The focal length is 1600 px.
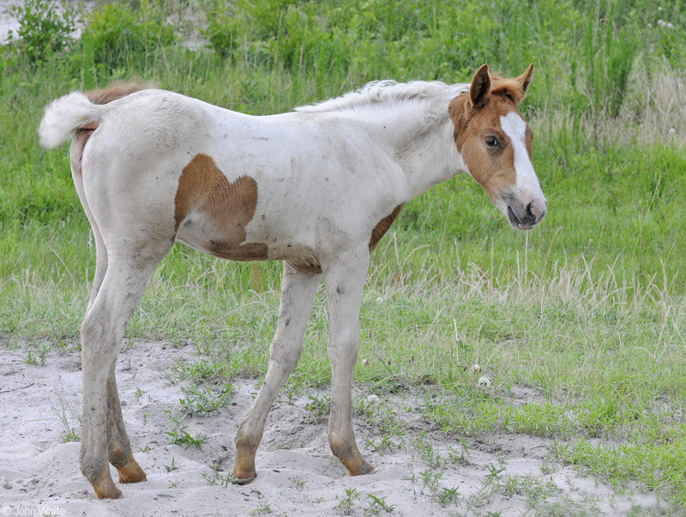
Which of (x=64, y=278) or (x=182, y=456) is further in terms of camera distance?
(x=64, y=278)

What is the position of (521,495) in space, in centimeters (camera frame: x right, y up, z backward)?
(87, -115, -774)

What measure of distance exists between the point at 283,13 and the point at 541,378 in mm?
13761

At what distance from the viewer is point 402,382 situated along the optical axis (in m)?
10.4

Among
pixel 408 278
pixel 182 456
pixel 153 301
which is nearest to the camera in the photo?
pixel 182 456

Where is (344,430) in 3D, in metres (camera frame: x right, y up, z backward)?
(0.01, -0.89, -8.29)

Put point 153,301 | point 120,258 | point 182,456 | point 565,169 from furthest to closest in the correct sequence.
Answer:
point 565,169
point 153,301
point 182,456
point 120,258

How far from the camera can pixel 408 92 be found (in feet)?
28.2

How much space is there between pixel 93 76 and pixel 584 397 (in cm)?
1186

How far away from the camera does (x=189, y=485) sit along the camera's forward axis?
782 centimetres

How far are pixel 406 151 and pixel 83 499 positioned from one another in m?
2.54

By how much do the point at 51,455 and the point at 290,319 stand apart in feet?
4.68

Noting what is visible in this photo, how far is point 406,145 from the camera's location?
8.47 meters

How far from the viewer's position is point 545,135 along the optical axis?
2053cm

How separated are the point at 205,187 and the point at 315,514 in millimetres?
1578

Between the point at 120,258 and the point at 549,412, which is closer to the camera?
the point at 120,258

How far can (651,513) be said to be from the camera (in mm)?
7613

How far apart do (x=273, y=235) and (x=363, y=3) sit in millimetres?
17489

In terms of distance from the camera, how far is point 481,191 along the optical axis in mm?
19297

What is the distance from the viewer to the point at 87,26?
75.9 ft

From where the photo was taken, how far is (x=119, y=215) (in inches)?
278

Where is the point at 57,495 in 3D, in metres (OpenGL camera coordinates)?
(-1.35, -1.11, -7.53)

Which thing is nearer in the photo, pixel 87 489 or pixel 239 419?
pixel 87 489
